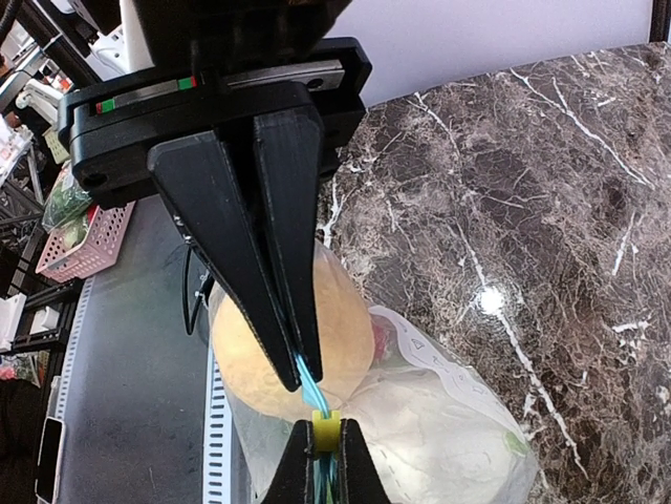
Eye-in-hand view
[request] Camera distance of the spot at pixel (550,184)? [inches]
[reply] 13.5 in from the camera.
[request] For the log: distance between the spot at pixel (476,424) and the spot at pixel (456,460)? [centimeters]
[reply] Roughly 2.3 cm in a straight line.
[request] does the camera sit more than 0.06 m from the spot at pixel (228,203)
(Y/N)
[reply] Y
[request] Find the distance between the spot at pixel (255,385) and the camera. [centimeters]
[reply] Maybe 13.4 cm.
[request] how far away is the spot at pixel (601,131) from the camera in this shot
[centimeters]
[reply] 34.4 cm, roughly.
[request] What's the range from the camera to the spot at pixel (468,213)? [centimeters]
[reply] It's roughly 36.7 cm from the lens.
